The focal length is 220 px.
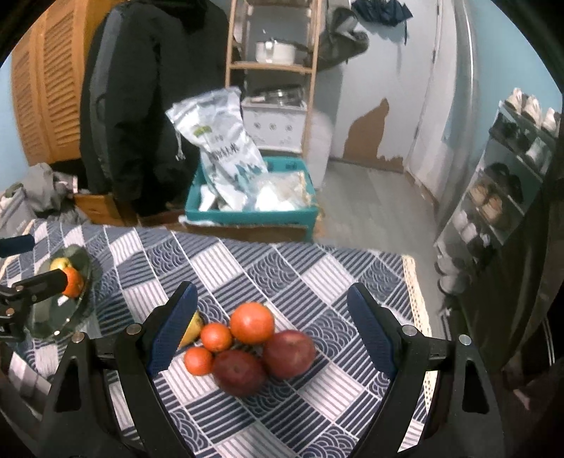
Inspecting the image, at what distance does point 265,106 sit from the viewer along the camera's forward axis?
0.626 meters

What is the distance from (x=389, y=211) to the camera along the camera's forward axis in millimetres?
1186

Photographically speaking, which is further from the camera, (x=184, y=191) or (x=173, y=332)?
(x=184, y=191)

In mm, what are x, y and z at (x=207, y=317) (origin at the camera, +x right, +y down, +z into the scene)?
(-108, 147, 326)

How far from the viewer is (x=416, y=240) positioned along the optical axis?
3.329 feet

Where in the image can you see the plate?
(52, 317)

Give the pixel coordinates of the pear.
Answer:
(192, 331)

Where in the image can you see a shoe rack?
(500, 184)

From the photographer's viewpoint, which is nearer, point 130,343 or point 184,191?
point 130,343

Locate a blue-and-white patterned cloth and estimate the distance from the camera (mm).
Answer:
(246, 270), 389 mm

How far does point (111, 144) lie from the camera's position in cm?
46.5

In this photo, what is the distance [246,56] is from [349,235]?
973mm

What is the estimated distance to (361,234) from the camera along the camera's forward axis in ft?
3.383

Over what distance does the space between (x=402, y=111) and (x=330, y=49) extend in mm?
1059

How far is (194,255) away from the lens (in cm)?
39.3

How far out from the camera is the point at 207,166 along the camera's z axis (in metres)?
0.558

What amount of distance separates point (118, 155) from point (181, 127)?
225 mm

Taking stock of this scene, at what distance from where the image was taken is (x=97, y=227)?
42.2 cm

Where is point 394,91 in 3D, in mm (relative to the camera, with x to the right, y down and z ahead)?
(870, -974, 1147)

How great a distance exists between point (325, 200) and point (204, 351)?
108.5 centimetres

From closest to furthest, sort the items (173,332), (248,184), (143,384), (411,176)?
(143,384)
(173,332)
(248,184)
(411,176)

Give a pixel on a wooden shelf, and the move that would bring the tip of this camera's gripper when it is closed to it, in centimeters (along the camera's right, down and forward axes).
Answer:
(270, 66), offset (-0.7, -57.0, 44.6)
